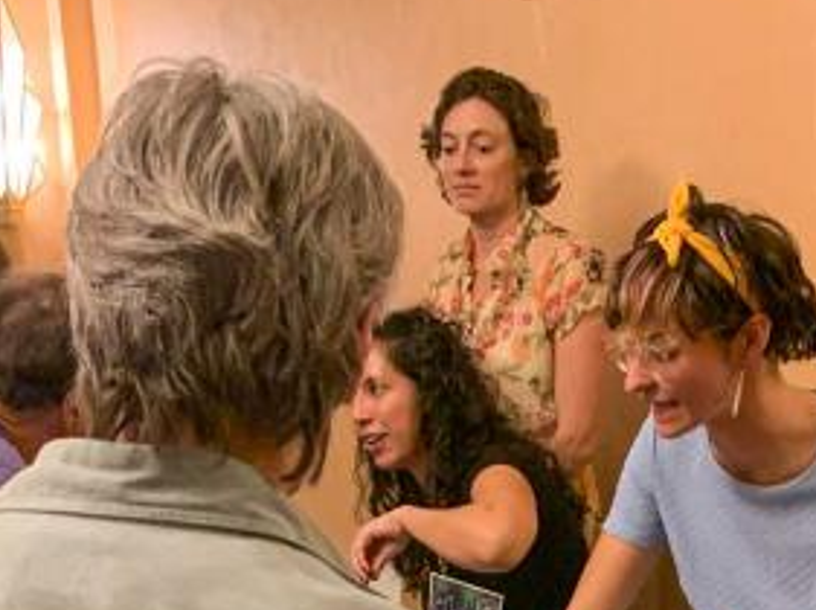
Q: Measured from the camera, is the yellow hair bow farther than the spot at (283, 364)? Write 1 for yes and 0 for no.
A: 1
Q: How far is the spot at (143, 495) from where the picture was taken (meters)? Tell me briefly.
A: Its depth is about 1.24 metres.
Q: Compute the norm of the vector from the spot at (698, 518) to the yellow hair bow located at (695, 239). I need it in meters. Tell me briefly.
A: About 0.30 metres apart.
